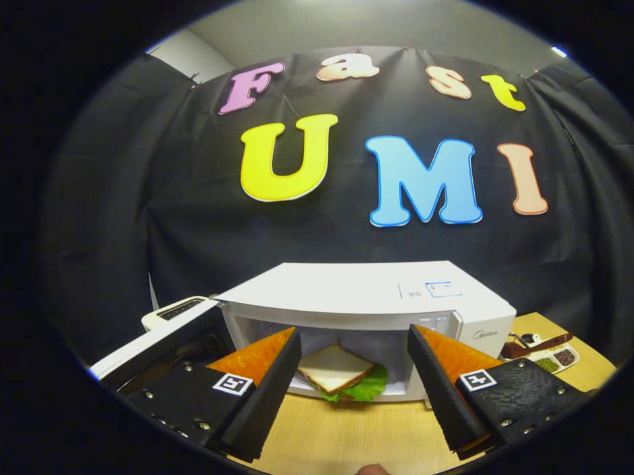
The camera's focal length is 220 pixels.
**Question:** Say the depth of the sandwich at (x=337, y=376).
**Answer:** 272 millimeters

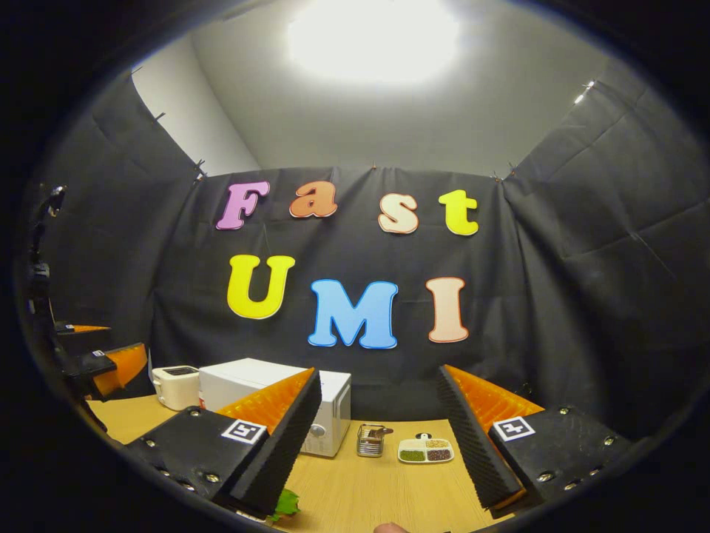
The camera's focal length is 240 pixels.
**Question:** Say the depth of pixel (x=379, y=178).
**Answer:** 1110 millimeters

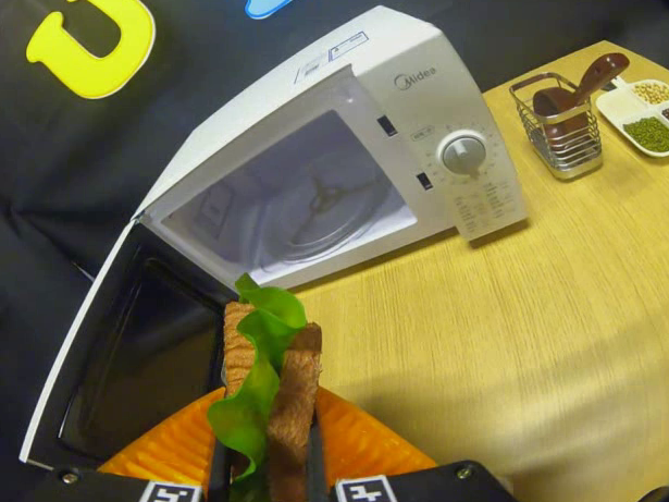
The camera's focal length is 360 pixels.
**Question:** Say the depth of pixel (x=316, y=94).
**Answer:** 265 millimeters

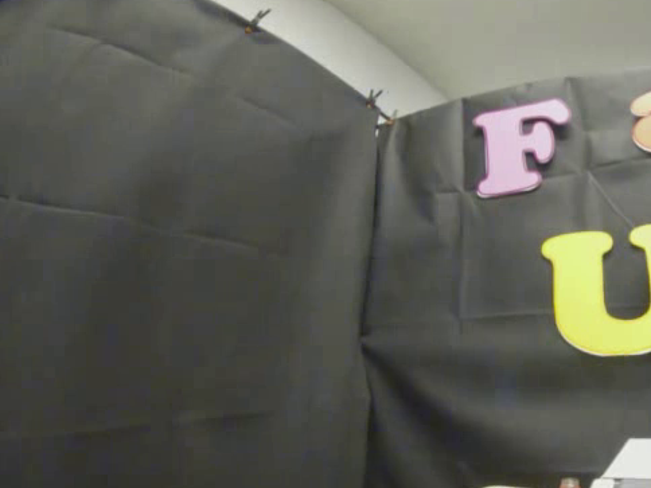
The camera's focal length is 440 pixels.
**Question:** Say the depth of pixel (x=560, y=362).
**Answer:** 787 millimeters

